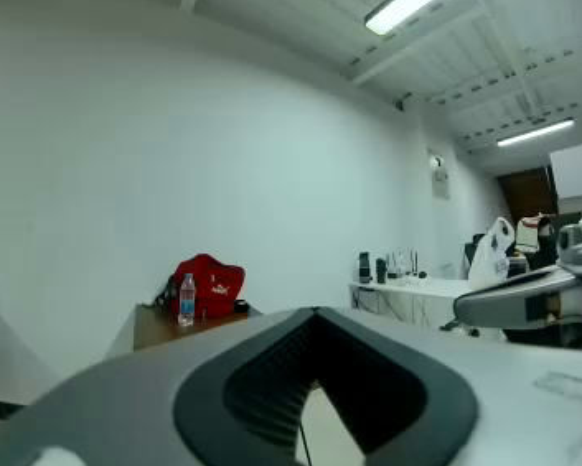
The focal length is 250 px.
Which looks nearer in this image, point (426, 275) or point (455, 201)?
point (426, 275)

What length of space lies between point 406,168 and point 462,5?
1745 millimetres

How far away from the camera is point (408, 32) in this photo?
154.7cm

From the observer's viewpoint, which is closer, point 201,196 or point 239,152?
point 201,196

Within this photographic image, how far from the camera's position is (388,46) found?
174.6cm

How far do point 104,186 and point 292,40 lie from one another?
189.9 centimetres

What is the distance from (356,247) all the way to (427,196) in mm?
1100

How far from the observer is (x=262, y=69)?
163.5 centimetres

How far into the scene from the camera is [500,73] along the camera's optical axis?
191.5 centimetres

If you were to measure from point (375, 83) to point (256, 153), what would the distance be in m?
1.83

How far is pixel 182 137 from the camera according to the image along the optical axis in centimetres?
134.2

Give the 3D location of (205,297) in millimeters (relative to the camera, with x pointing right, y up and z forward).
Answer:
(-406, -312, 1168)

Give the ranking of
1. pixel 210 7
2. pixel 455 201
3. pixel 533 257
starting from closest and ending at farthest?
1. pixel 210 7
2. pixel 533 257
3. pixel 455 201

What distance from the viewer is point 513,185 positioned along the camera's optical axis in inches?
167.05

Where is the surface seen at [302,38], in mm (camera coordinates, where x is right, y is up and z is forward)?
(86, 1699, 1780)

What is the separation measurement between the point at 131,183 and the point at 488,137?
16.598 feet

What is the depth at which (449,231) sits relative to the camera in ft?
8.71

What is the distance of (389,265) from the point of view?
204.6 centimetres

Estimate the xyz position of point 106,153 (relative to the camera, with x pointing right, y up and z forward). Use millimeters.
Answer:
(-993, 388, 1122)

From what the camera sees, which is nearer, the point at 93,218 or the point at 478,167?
the point at 93,218

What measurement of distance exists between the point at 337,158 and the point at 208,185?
110.9 cm

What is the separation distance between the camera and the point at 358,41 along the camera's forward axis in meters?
1.79

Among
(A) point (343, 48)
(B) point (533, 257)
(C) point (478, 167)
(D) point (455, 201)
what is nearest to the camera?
(A) point (343, 48)
